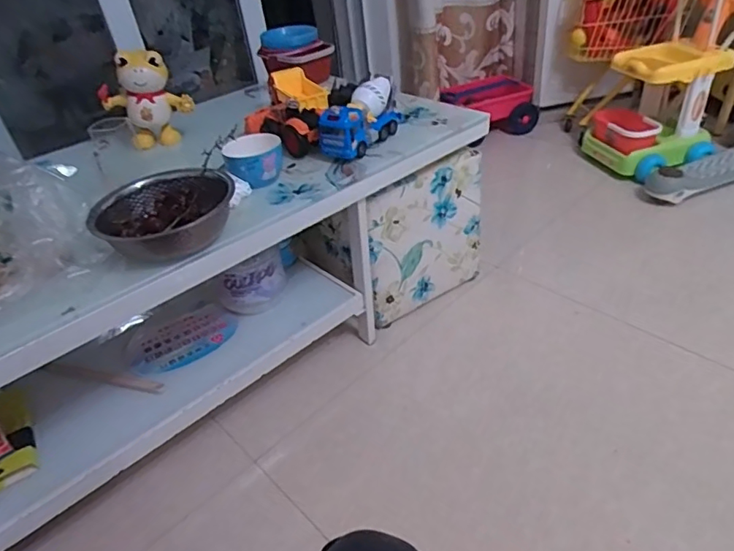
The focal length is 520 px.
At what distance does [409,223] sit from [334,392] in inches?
15.70

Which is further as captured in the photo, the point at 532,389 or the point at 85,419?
the point at 532,389

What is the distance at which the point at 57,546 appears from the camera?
913mm

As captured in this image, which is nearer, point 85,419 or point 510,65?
point 85,419

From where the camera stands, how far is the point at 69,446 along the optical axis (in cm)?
88.6

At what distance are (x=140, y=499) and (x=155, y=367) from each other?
23.8 centimetres

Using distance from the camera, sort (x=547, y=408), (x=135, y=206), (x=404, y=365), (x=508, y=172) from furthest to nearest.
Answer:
(x=508, y=172)
(x=404, y=365)
(x=547, y=408)
(x=135, y=206)

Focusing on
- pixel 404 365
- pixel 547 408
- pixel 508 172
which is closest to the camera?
pixel 547 408

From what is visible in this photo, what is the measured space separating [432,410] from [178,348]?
53.3cm

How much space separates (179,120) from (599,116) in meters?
1.48

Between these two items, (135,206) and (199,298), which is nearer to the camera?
(135,206)

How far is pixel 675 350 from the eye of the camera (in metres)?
1.13

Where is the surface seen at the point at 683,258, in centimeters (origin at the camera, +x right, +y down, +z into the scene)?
(85.5, -4.7, 141.2)

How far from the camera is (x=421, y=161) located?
1.08 meters

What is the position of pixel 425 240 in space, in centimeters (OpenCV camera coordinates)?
(13.5, -8.0, 120.4)

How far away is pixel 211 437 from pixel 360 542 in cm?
67.9

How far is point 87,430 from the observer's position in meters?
0.90

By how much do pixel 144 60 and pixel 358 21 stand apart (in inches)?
43.63

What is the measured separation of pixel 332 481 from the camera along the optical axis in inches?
37.86

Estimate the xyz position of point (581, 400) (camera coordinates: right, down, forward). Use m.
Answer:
(0.430, 0.249, 1.046)

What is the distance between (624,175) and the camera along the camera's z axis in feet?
5.52

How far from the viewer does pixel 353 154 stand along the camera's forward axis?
3.259ft

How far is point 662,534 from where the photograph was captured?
2.744ft
